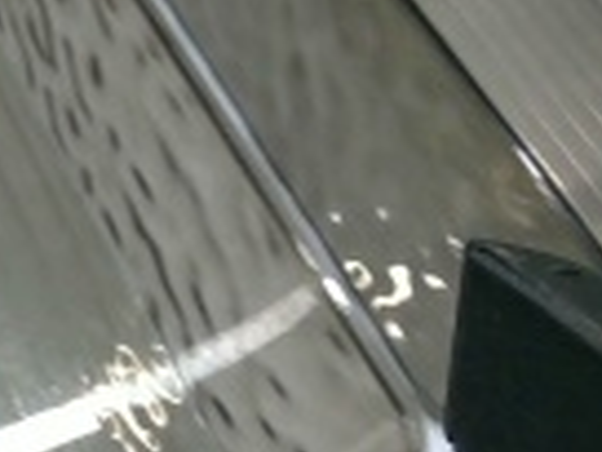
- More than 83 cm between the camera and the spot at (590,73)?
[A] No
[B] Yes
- [A] No
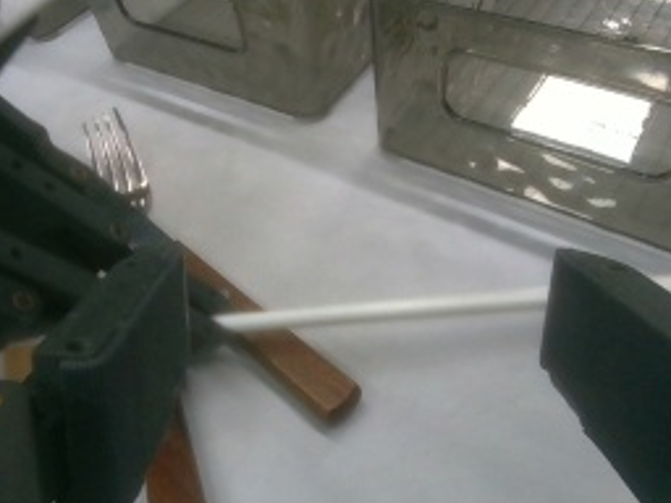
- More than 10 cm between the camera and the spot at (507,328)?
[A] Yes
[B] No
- [A] Yes
